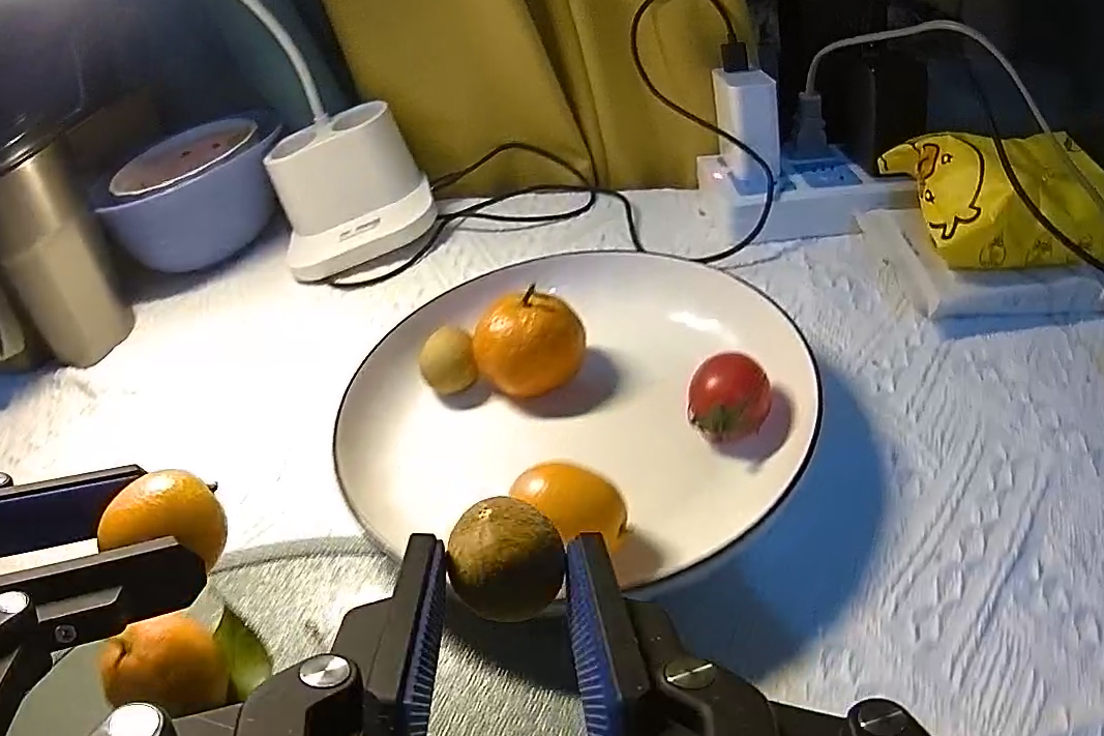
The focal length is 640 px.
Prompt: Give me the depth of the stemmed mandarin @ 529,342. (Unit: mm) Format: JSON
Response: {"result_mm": 240}

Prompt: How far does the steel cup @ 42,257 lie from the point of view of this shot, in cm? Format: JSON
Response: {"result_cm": 31.3}

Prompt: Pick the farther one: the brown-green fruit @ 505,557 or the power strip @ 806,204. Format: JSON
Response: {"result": "power strip"}

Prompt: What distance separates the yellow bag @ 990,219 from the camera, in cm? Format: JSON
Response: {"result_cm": 21.5}

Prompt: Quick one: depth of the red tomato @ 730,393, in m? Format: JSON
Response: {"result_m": 0.208}

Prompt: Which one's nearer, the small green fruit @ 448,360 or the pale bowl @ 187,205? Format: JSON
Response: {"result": "small green fruit"}

